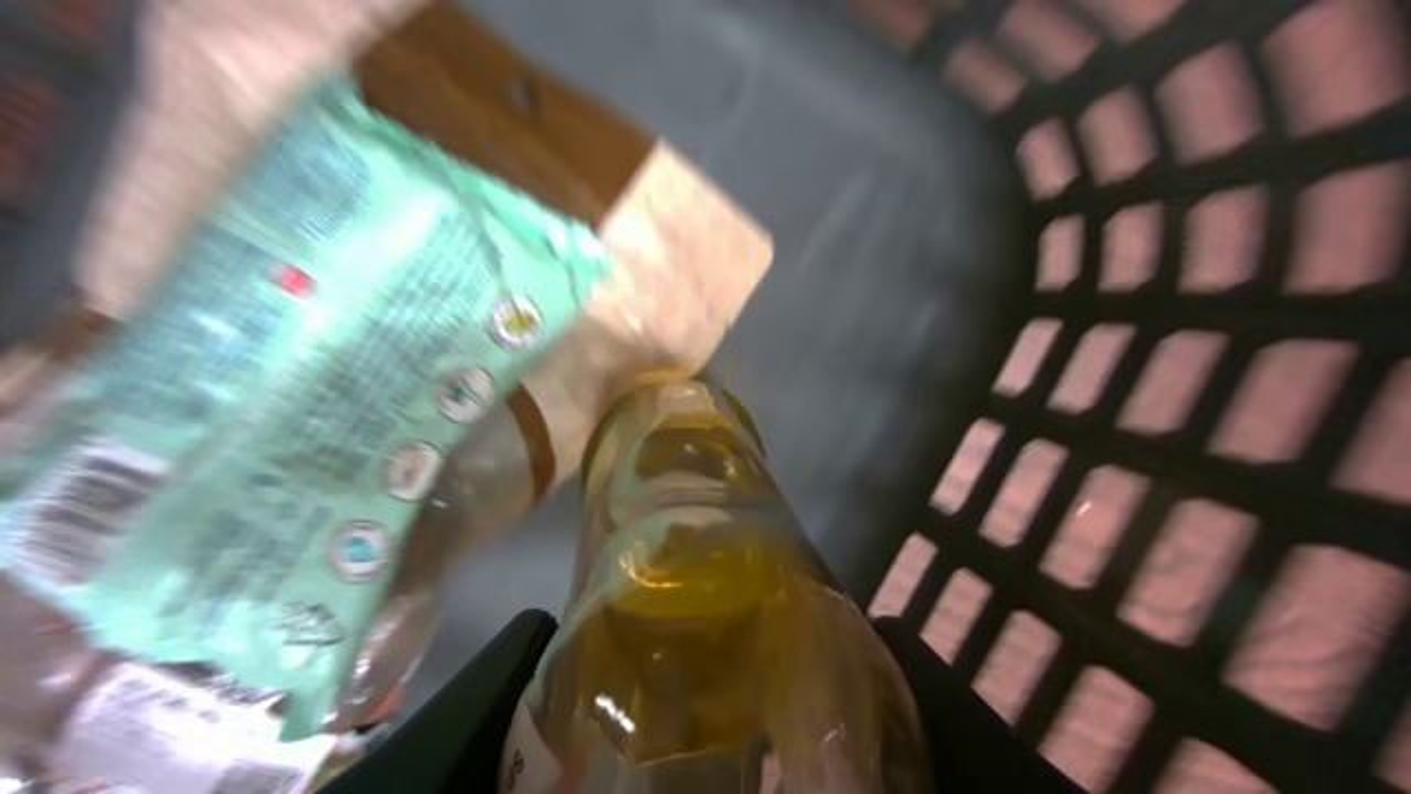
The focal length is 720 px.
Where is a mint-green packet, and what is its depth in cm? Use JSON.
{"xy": [223, 475], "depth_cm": 14.2}
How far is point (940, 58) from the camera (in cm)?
18.4
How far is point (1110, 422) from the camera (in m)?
0.159
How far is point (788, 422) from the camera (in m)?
0.214
